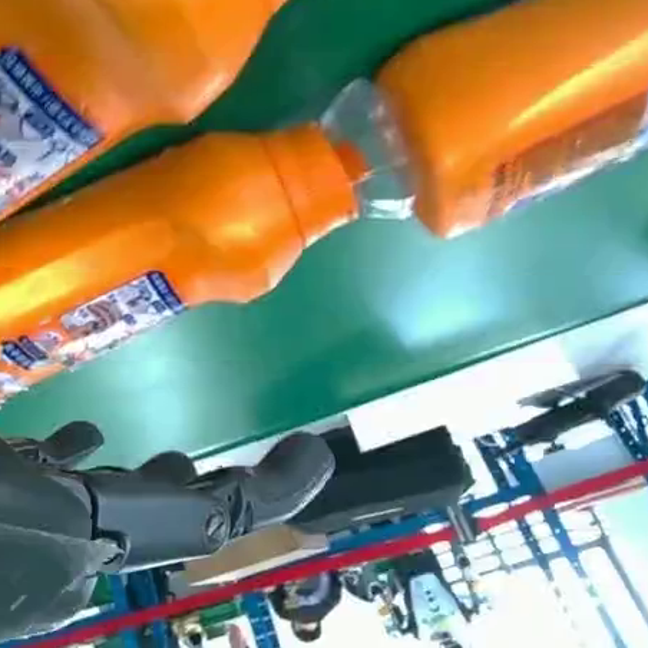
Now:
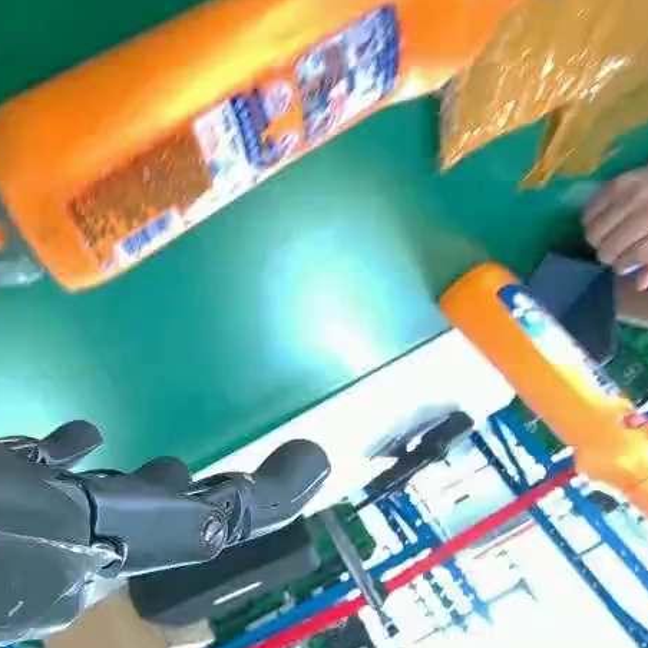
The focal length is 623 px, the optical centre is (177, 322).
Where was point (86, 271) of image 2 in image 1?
[474, 212]
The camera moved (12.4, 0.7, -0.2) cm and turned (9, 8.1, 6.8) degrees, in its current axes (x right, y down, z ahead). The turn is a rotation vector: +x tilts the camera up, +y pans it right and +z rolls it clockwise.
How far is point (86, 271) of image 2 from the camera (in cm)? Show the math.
Same point in image 1: (474, 212)
Lens distortion: small
Corrected for the turn = (474, 212) rotated by (-9, -8.1, -6.8) degrees = (360, 287)
Shift in x = 360 - 86 = 274 px
Pixels from centre = 360 - 177 = 183 px
Depth = (focal length × move right - pixels from centre × move ahead) / shift = (623 × 12.4 - 183 × (-0.2)) / 274 = (7725.2 - (-36.6)) / 274 = 7761.8 / 274 = 28.3 cm
